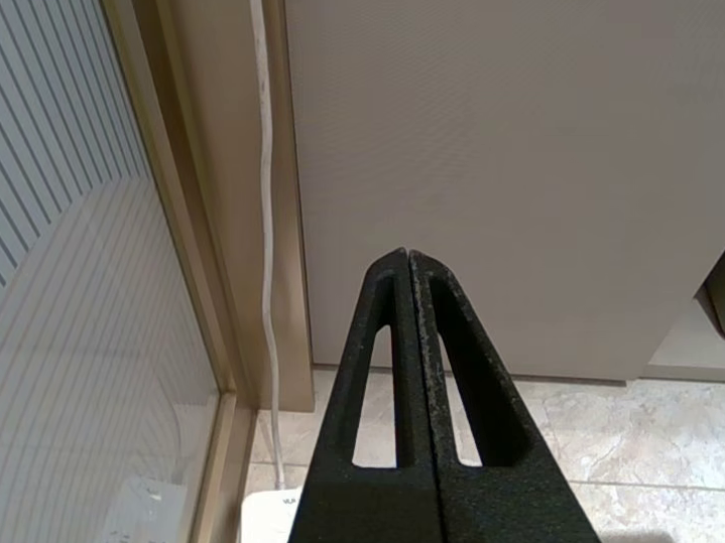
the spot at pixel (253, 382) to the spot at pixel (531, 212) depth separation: 138 millimeters
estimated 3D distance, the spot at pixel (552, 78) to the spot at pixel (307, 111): 184 millimeters
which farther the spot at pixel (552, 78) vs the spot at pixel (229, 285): the spot at pixel (229, 285)
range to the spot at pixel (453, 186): 569 millimeters
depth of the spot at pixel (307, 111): 513 millimeters
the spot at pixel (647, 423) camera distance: 790 millimeters
